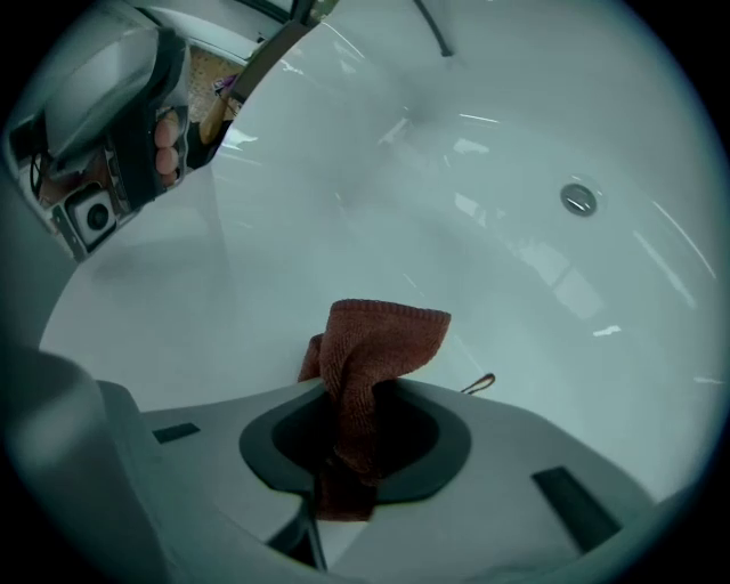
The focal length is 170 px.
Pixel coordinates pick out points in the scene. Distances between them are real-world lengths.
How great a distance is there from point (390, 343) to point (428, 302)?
0.215m

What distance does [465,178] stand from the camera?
275 millimetres

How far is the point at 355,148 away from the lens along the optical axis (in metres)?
0.431

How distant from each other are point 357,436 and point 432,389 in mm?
52

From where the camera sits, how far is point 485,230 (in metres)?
0.244

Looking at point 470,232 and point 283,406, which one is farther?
point 470,232

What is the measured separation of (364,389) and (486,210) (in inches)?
13.06

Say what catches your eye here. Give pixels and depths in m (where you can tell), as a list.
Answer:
- brown cloth [382,337]: 0.087 m
- drain [578,200]
- white bathtub [229,264]

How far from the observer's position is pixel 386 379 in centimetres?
8.8

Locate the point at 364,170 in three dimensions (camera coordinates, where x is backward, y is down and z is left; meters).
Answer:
(-0.449, -0.352, -0.001)

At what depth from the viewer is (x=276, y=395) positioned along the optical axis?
6.9cm

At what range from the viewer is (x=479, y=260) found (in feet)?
0.795

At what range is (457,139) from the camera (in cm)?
28.6

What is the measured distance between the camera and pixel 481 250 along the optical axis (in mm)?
242

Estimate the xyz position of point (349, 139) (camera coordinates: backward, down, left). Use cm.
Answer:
(-41.4, -44.5, 4.3)

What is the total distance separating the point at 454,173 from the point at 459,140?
10.2 centimetres

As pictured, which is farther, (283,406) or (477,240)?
(477,240)

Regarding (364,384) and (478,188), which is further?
(478,188)
